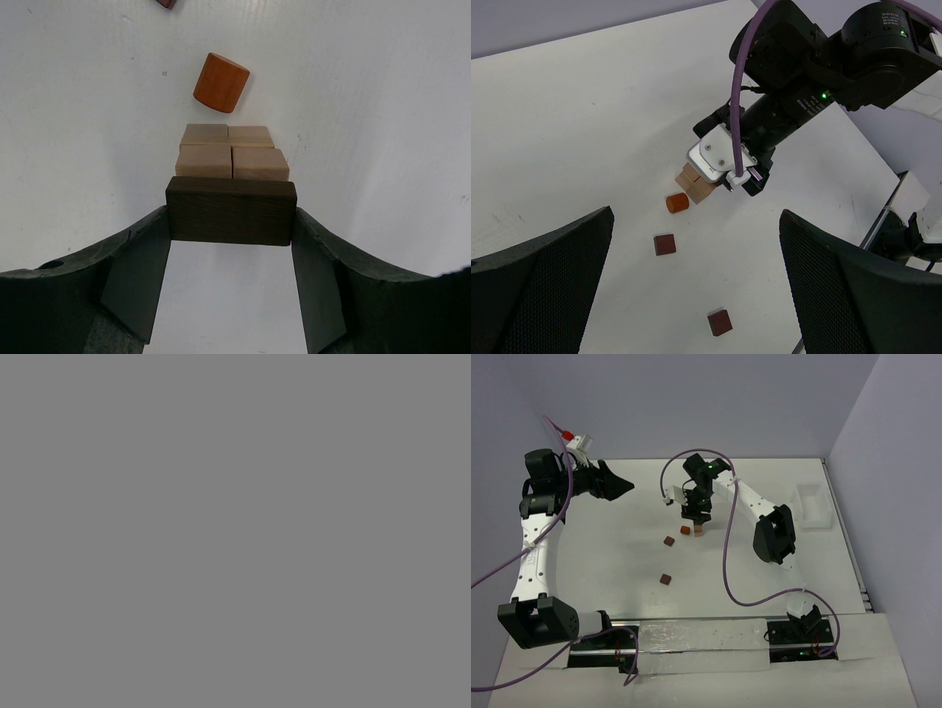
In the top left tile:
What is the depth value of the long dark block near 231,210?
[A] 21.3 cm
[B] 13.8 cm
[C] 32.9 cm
B

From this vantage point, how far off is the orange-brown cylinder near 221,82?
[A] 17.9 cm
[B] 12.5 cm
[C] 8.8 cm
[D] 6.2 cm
A

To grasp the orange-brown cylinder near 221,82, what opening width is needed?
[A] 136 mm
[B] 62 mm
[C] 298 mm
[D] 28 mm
D

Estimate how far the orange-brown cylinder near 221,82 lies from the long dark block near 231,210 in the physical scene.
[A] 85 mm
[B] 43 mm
A

